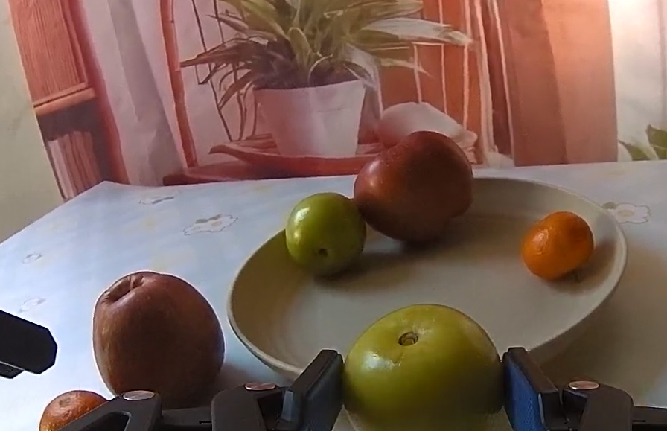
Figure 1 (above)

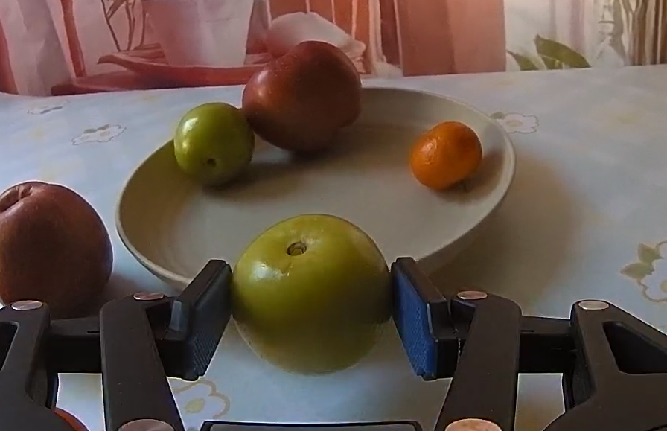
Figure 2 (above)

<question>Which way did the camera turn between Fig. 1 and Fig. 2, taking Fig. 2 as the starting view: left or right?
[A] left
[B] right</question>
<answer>A</answer>
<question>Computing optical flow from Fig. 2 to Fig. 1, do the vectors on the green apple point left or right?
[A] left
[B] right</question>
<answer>B</answer>
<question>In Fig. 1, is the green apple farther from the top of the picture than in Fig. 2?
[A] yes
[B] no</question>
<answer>A</answer>
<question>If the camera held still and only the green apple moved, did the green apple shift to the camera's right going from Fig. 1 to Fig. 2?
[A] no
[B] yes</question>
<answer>A</answer>
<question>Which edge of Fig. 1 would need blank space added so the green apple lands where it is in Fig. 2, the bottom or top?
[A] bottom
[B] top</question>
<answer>A</answer>
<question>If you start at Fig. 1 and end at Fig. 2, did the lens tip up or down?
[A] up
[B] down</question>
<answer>B</answer>
